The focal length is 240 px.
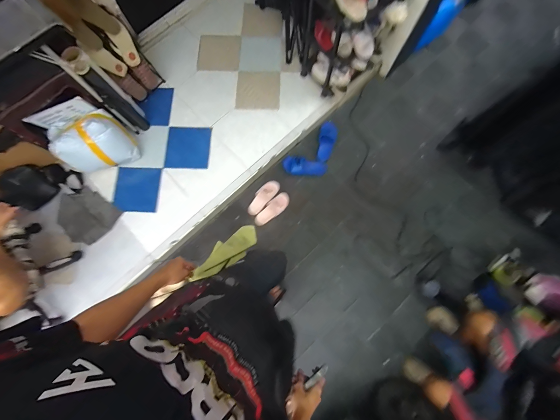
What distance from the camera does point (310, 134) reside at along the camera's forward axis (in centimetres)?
166.5

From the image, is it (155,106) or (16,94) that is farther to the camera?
(155,106)

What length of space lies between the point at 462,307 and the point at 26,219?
2.759 metres

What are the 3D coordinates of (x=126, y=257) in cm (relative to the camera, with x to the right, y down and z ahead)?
(-96.6, 29.7, 148.7)

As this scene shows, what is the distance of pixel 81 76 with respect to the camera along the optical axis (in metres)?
1.177

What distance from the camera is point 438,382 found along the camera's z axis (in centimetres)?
100.6

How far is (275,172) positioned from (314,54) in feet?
2.595

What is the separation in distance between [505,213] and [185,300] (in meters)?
2.056

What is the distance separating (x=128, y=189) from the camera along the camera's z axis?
1.626 m

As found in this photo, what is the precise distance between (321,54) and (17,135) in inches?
71.44

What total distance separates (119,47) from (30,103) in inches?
21.11

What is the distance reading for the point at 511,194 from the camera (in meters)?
1.529

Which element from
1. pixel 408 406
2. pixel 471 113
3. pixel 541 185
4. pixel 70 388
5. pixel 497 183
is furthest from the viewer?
pixel 471 113

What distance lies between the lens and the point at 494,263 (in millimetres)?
1391

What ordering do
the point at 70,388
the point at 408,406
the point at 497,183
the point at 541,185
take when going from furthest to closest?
the point at 497,183 → the point at 541,185 → the point at 408,406 → the point at 70,388

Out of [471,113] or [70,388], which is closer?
[70,388]

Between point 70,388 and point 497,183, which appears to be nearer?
point 70,388

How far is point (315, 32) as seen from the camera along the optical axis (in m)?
1.366

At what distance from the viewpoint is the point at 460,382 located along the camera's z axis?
921mm

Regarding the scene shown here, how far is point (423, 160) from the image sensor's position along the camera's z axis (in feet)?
5.535

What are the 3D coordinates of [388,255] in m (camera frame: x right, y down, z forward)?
(0.680, 0.283, 1.472)

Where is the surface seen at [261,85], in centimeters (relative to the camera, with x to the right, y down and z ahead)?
(-13.1, -88.3, 167.2)

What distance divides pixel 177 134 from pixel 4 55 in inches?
31.79
